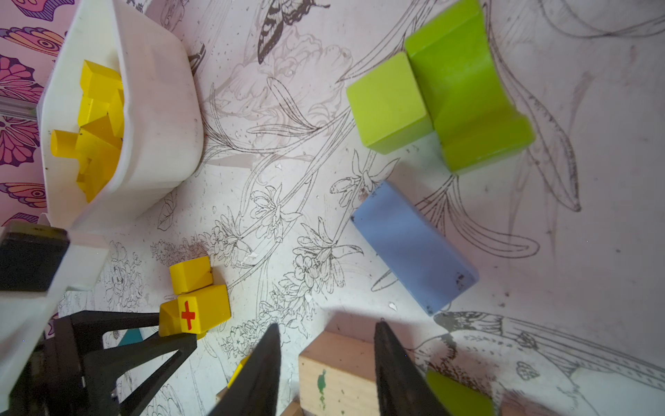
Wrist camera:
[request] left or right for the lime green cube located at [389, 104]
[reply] right
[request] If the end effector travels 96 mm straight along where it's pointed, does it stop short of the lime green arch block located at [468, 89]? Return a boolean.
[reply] false
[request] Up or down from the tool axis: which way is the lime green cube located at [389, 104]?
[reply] up
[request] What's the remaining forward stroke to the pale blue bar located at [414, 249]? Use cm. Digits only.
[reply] 3.1
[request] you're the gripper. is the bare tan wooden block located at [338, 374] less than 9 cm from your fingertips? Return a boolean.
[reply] true
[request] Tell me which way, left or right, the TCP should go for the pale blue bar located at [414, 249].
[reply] right
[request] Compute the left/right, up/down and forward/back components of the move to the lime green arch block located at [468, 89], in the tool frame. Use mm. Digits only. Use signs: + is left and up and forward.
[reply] (-61, 84, 50)
